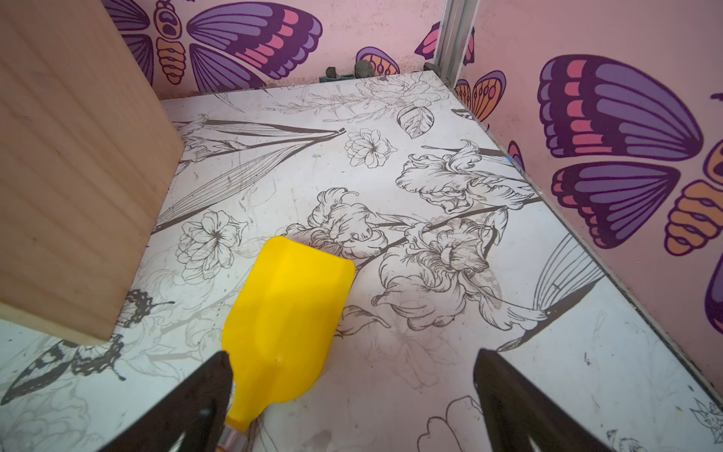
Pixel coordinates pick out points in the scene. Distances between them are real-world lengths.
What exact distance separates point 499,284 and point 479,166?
0.124 metres

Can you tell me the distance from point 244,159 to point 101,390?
7.87 inches

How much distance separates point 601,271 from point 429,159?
0.164 m

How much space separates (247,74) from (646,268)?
50.4 cm

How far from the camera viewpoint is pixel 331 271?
17.3 cm

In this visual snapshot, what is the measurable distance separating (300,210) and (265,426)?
0.146 metres

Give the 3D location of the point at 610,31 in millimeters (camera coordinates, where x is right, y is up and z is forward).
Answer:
(214, 148, 212)

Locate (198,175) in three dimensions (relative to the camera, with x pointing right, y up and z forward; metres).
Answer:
(-0.159, 0.043, 0.258)

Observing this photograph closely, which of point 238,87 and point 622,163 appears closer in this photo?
point 622,163

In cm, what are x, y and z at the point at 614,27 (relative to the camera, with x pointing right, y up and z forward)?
(21.4, 14.9, 20.8)

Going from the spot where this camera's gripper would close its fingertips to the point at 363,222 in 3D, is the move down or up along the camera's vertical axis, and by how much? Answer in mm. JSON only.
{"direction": "up", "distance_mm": 50}

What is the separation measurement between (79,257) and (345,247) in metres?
0.166

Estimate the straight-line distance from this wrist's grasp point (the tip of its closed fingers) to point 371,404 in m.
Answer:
0.068

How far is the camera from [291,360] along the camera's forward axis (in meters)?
0.153

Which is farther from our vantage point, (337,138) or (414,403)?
(337,138)

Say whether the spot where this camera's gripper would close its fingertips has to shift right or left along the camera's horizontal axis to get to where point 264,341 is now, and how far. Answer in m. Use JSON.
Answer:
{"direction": "left", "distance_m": 0.057}

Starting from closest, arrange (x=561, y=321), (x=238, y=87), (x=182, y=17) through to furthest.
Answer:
1. (x=561, y=321)
2. (x=182, y=17)
3. (x=238, y=87)

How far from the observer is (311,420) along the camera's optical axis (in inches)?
5.51

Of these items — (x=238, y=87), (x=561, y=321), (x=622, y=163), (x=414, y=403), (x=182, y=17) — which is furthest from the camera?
(x=238, y=87)

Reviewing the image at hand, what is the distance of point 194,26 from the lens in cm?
33.5

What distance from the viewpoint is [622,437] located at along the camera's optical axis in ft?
0.441

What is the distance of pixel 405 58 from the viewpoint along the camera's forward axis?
414mm

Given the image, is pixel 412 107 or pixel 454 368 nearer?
pixel 454 368

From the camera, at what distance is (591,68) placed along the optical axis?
229mm

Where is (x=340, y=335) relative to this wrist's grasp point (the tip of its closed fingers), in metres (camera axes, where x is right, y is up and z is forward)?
(-0.010, -0.019, 0.071)

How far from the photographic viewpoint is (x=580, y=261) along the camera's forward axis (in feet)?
0.641

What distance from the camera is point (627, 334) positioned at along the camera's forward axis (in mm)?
164
